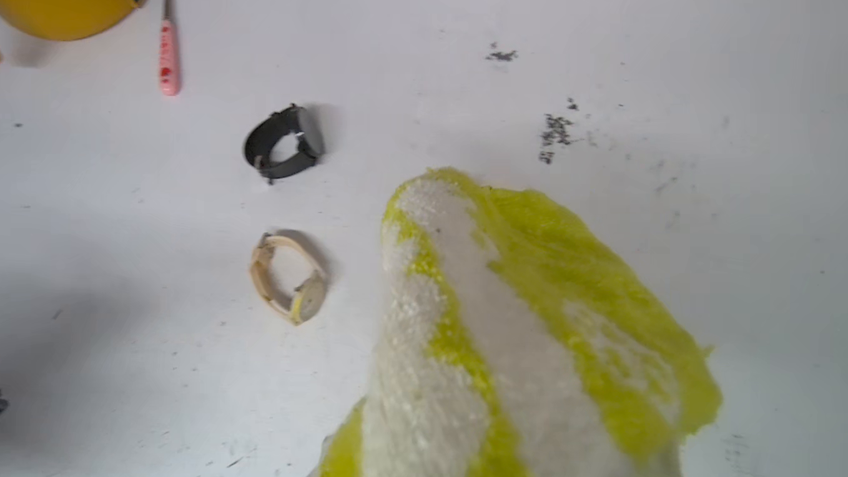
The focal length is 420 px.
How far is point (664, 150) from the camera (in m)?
0.36
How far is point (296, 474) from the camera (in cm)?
29.5
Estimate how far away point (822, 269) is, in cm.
32.2
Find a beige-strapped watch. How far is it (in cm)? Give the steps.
Position in the image: (295, 308)
Edge pixels: (256, 245), (319, 308)
Size in the image = sqrt((319 - 256)^2 + (308 - 245)^2) = 89 px
Physical size: about 7.0 cm
Distance from the camera = focal length * physical size / size in the image = 420 * 7.0 / 89 = 33.0 cm
